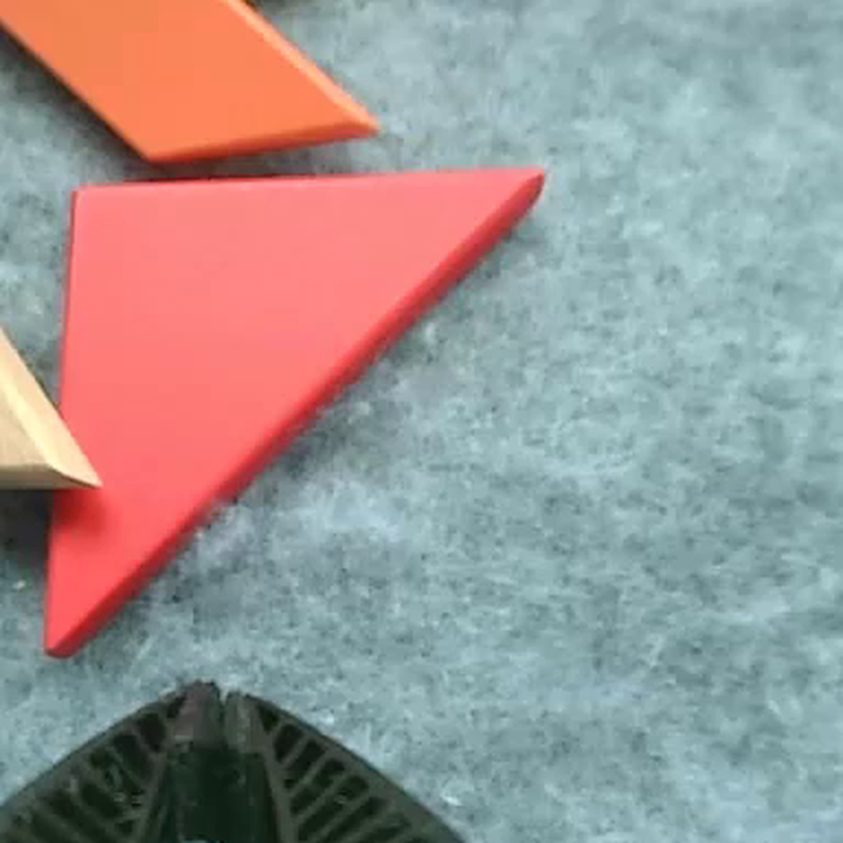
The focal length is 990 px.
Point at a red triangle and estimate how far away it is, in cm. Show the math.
Pixel: (227, 299)
Endpoints: (79, 190), (304, 422)
Span in the image = √((304 − 79)² + (422 − 190)²) = 323 px
Physical span ≈ 4.7 cm
Depth = focal length × physical span ÷ span in the image = 990 × 4.7 ÷ 323 = 14.4 cm
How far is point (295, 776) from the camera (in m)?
0.110
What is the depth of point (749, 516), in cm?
13.6
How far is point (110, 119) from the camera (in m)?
0.145
